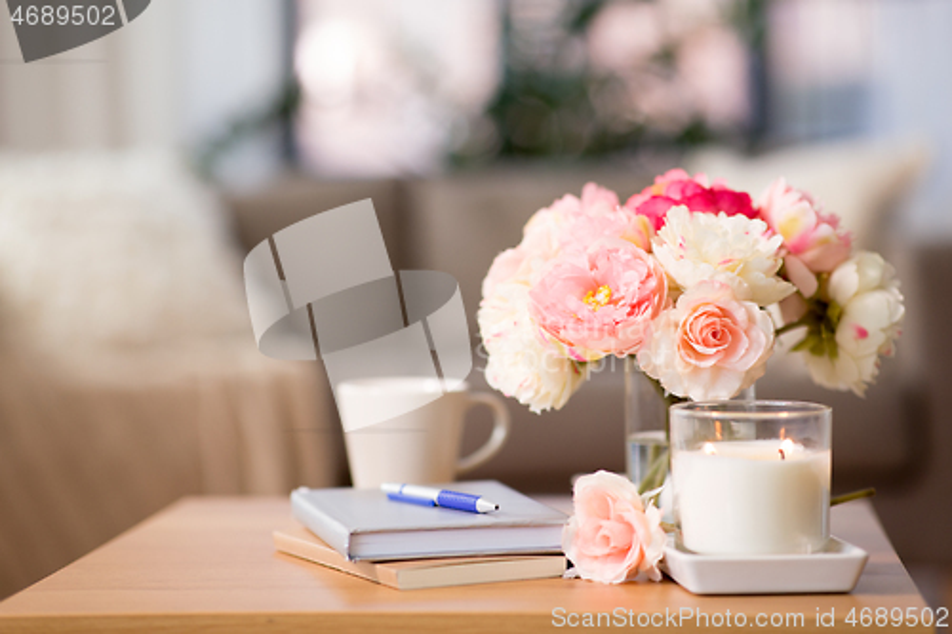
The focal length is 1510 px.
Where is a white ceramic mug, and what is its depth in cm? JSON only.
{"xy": [414, 431], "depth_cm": 119.0}
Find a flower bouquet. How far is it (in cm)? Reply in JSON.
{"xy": [684, 299], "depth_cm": 93.5}
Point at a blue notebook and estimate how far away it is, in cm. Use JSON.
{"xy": [427, 524], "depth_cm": 95.9}
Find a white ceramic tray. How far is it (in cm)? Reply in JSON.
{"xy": [766, 570], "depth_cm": 89.9}
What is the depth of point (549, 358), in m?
1.019
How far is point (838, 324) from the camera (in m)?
1.037
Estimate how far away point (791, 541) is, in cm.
90.5
